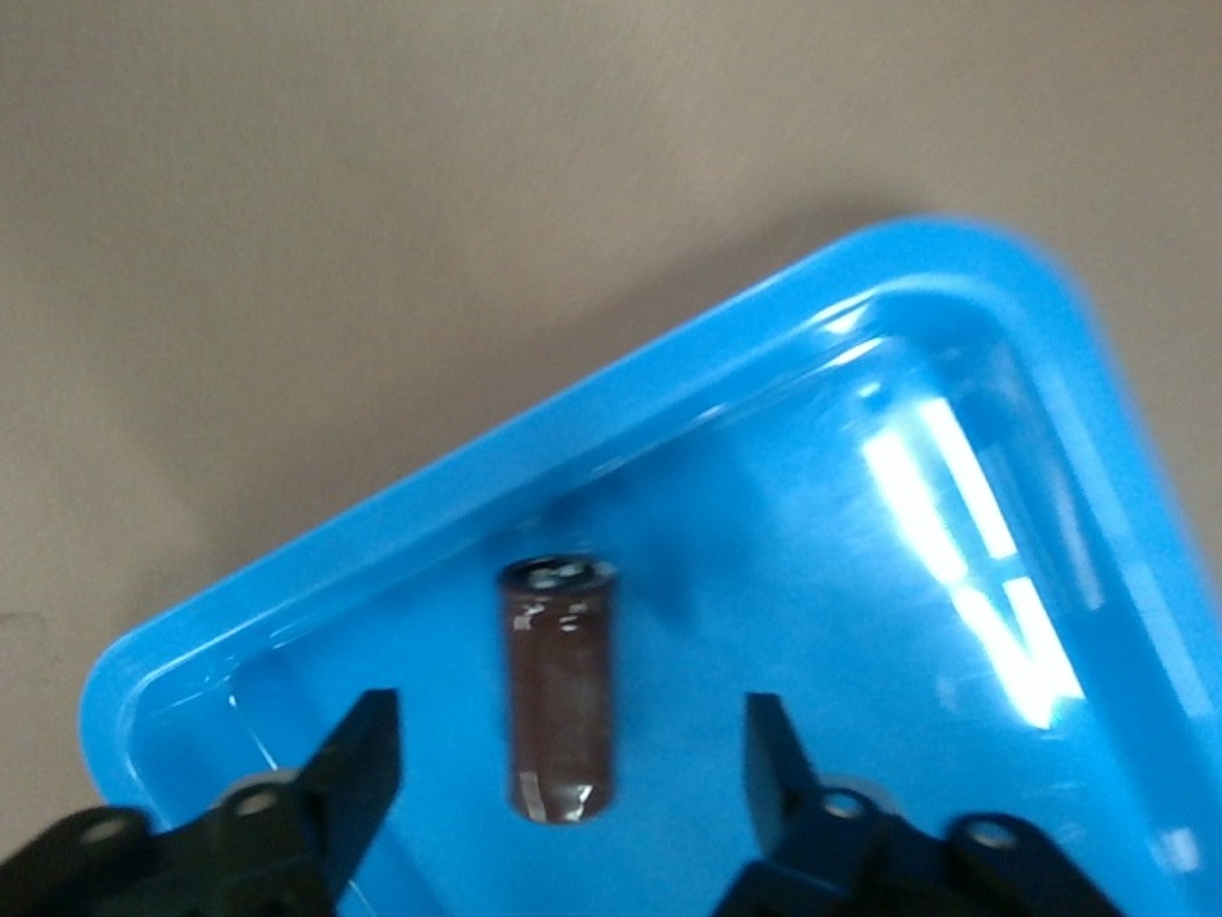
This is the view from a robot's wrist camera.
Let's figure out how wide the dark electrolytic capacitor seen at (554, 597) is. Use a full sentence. Measured across, the dark electrolytic capacitor seen at (554, 597) comes to 2.4 centimetres.
